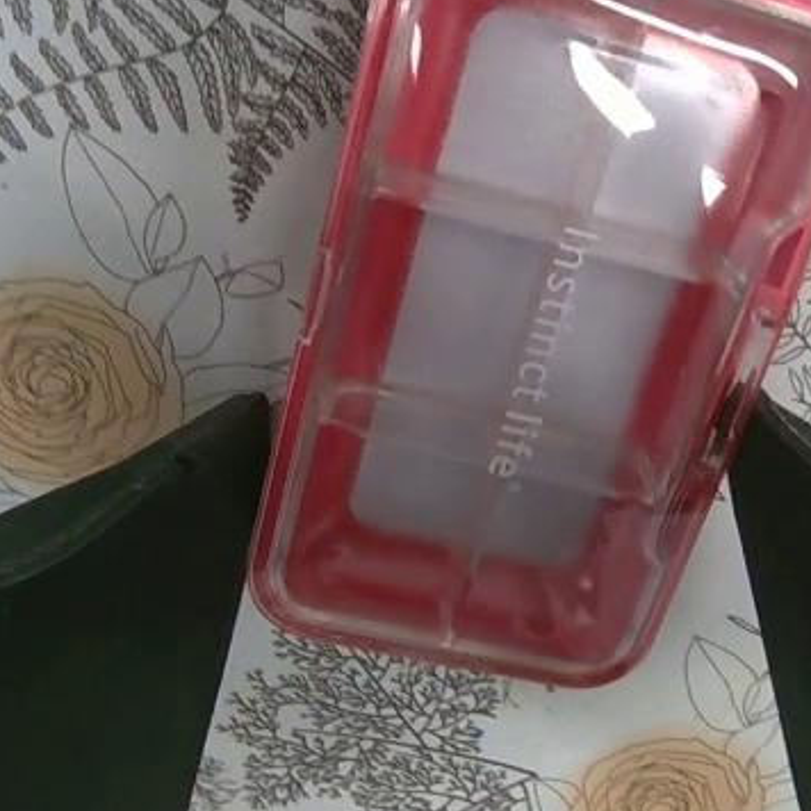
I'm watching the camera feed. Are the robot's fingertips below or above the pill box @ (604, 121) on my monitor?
Below.
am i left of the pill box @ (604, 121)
Yes.
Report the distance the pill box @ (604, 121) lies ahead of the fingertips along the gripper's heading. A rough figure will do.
0.02 m.
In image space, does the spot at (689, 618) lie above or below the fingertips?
Below.
